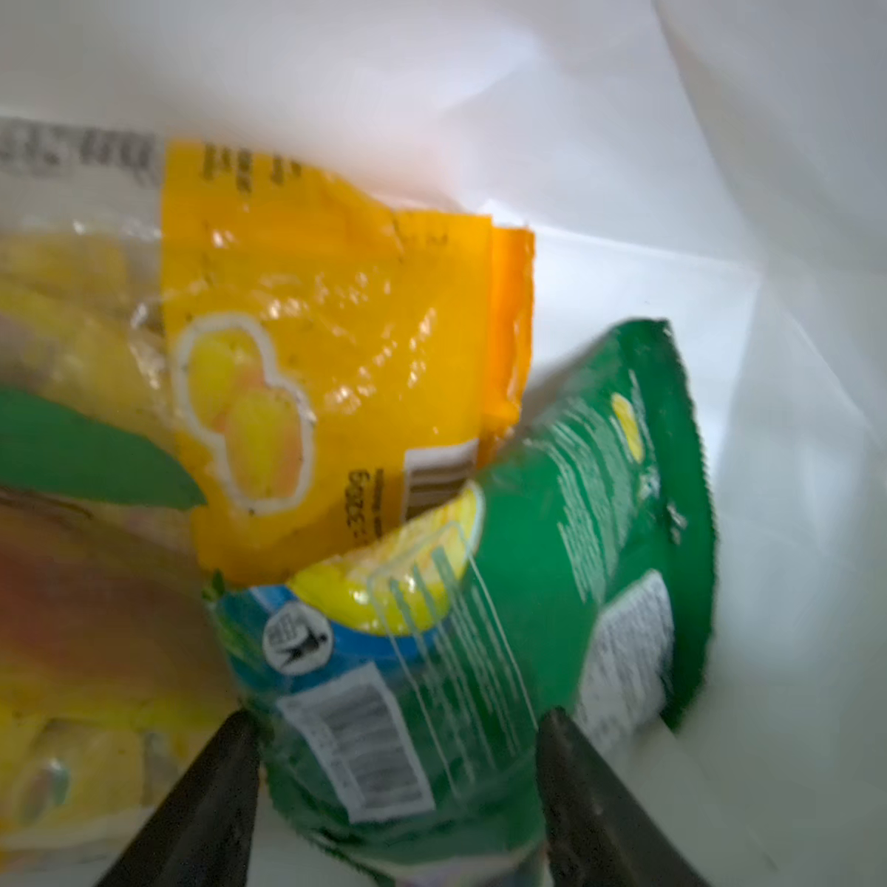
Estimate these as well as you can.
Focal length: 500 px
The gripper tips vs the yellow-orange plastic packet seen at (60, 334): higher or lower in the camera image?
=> lower
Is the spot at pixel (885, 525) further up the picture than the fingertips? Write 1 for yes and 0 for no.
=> 1
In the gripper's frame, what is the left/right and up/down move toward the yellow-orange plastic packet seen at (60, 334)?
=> 6 centimetres left, then 7 centimetres up
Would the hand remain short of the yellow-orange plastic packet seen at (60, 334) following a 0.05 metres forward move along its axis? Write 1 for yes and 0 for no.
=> 0
